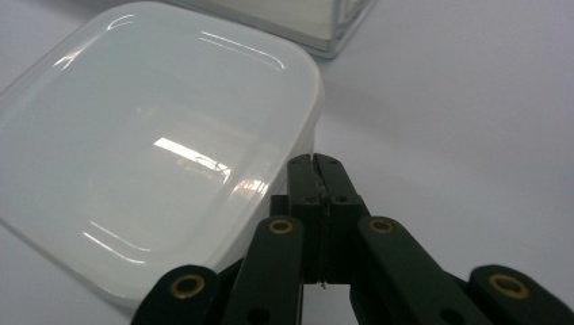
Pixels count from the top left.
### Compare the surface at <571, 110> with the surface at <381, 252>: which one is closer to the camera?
the surface at <381, 252>

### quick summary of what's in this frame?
A black gripper with closed jaws sits beside a glossy white container with rounded corners on a pale surface, with part of a clear plastic box at the top.

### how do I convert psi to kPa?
Multiply psi by about 6.895 to get kPa.

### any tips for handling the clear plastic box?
Grip it gently by its sides so the clear plastic doesn't crack or scratch.

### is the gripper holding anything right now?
Nothing held, jaws look closed

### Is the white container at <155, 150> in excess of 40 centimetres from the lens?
no

